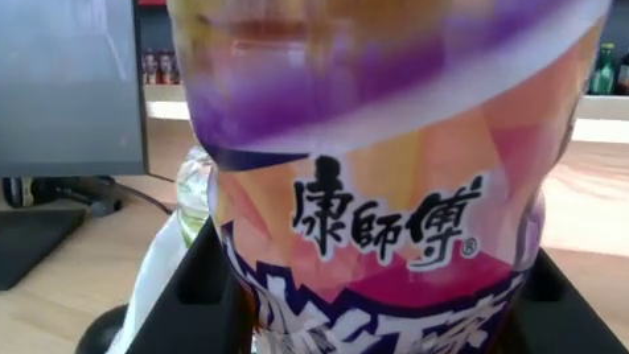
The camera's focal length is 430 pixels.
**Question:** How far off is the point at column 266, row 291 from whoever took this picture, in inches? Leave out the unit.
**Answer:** 2.9

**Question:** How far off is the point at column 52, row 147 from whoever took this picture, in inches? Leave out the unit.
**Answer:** 18.9

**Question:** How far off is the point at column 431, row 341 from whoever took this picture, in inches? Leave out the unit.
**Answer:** 2.8

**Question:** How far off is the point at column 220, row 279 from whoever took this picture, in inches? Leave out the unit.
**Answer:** 3.5

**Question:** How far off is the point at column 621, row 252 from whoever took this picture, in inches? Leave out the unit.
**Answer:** 18.6

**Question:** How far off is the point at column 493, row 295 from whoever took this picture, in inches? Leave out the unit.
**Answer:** 2.8

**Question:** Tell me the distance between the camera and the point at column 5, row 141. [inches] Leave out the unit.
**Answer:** 19.0

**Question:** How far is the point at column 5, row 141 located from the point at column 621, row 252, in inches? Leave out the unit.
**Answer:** 27.3

